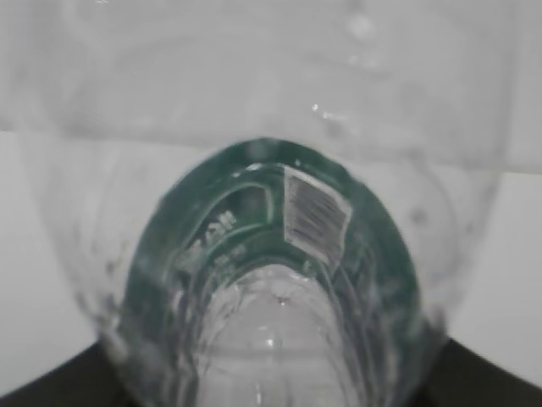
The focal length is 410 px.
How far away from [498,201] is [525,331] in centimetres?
13.7

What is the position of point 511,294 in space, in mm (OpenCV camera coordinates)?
(168, 75, 295)

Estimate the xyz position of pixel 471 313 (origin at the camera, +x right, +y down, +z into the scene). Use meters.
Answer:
(0.133, 0.084, 0.281)

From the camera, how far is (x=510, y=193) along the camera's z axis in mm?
385

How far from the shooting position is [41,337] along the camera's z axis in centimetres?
25.5

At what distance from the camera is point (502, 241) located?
1.105 ft

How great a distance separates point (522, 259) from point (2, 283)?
0.38 meters

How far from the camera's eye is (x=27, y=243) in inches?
12.29

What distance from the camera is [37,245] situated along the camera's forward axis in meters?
0.31

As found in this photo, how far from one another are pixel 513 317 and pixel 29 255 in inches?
13.39

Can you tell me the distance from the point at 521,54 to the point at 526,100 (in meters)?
0.05

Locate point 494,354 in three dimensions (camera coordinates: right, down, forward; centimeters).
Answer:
(13.7, 10.3, 25.9)

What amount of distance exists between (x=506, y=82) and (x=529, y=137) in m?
0.07

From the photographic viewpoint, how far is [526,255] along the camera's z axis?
325 millimetres

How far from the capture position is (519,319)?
27.9 cm

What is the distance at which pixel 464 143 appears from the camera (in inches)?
15.42

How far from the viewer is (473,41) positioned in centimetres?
36.8

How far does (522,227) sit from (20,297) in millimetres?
383
